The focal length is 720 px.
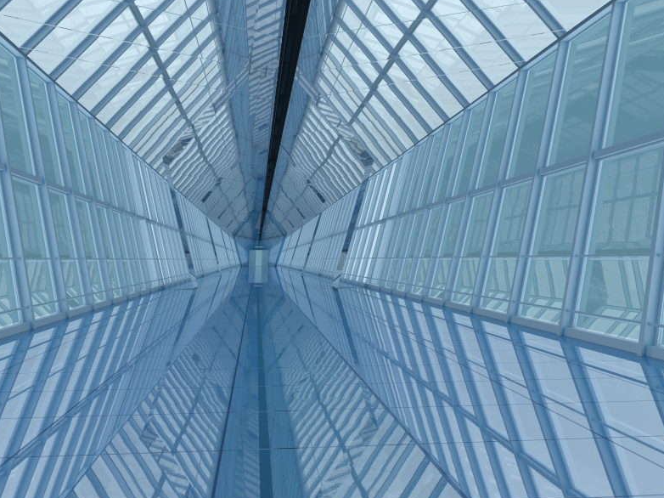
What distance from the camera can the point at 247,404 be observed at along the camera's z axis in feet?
17.6

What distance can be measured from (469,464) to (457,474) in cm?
19

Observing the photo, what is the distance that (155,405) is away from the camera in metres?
5.31

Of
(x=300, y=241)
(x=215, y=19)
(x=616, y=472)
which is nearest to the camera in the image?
(x=616, y=472)

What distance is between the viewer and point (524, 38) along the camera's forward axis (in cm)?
1125

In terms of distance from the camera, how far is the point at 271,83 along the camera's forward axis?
11.4m

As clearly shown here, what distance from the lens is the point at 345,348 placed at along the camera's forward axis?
8.50m

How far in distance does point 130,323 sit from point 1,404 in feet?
21.4

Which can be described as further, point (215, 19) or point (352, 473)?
point (215, 19)

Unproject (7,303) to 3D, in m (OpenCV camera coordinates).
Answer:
(-10.32, 1.58, 24.78)

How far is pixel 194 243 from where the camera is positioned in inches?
1763

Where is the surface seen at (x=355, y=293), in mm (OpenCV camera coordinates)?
(654, 1137, 21366)

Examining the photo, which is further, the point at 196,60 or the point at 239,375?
the point at 196,60

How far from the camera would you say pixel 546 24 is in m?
10.5

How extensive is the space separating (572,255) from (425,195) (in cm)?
2442

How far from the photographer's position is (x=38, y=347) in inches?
345

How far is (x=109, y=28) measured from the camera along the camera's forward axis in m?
9.89

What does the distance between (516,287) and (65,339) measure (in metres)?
6.42

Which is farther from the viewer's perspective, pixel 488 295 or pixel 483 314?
pixel 488 295

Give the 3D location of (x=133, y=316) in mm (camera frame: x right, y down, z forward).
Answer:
(-3359, 1055, 13251)

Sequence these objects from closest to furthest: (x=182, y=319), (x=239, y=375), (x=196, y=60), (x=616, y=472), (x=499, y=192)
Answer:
(x=616, y=472) → (x=239, y=375) → (x=196, y=60) → (x=182, y=319) → (x=499, y=192)

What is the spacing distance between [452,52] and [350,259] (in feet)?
50.0

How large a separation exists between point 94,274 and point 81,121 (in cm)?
768
